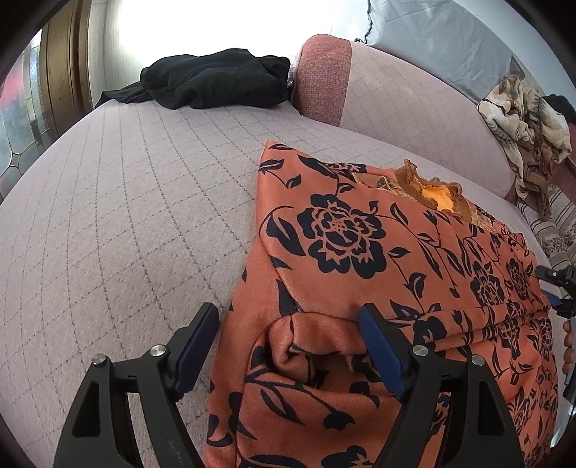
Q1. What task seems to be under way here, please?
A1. Folding or handling clothes

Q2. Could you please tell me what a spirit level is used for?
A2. Checking whether a surface is level

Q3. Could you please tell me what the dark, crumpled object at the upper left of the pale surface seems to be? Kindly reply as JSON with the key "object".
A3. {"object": "black cloth or garment"}

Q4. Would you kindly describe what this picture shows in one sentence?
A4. Black gripper fingers are in front of a rust-coloured garment with a dark floral pattern, draped over a pale quilted surface with other fabrics behind it.

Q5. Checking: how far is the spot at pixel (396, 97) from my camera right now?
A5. 34.8cm

